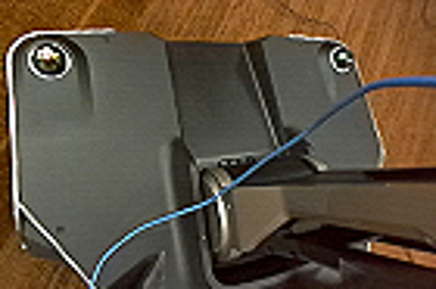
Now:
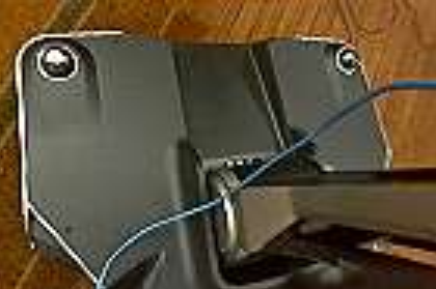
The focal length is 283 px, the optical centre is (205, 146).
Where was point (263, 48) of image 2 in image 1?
[256, 46]
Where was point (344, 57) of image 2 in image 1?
[337, 56]
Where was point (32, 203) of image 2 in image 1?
[23, 203]
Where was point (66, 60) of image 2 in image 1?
[57, 57]
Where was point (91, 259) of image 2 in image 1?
[84, 259]
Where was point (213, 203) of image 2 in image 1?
[205, 203]
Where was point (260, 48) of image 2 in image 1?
[253, 46]
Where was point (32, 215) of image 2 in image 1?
[23, 216]
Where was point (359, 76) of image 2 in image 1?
[353, 74]
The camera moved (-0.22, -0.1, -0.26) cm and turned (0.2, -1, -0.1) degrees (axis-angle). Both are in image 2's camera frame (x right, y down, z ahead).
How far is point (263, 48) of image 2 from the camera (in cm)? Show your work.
Match in image 1: (256, 46)
Lens distortion: small
With the camera's turn undone = (256, 46) rotated by (-0.2, 1, 0.1) degrees = (261, 47)
Shift in x = 261 - 263 = -2 px, too small to triangulate
Depth ≈ 53.7 cm
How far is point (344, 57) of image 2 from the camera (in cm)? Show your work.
Match in image 1: (337, 56)
Lens distortion: small
With the camera's turn undone = (337, 56) rotated by (-0.2, 1, 0.1) degrees = (343, 57)
Shift in x = 343 - 344 = -1 px, too small to triangulate
Depth ≈ 58.1 cm
